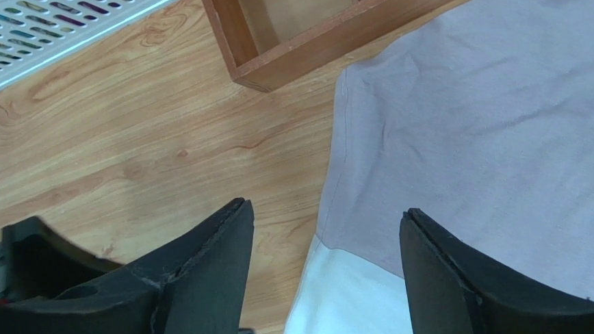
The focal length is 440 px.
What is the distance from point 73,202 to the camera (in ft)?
1.276

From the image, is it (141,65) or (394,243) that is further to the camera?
(141,65)

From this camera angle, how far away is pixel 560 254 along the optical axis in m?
0.246

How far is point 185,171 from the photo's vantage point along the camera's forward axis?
346mm

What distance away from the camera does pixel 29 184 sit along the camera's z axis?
0.409 metres

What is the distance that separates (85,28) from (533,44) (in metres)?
0.327

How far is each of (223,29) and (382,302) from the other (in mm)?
203

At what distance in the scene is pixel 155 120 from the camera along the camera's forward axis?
1.172 ft

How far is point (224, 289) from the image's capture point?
0.115m

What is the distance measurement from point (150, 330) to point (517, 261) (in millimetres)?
242

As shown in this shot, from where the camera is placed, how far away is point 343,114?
0.959ft

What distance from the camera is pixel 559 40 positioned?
24.1 centimetres

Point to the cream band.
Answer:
[356, 316]

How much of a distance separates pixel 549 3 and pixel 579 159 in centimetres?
9.0

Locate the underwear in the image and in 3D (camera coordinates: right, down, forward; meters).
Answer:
(562, 126), at (0.154, -0.024, 0.244)

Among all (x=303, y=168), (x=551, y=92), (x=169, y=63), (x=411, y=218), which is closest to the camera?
(x=411, y=218)

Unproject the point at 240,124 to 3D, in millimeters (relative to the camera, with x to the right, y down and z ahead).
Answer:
(-41, -31, 328)

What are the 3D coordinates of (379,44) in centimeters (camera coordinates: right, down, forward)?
(5.5, -8.1, 28.9)

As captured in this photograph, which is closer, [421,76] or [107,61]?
[421,76]
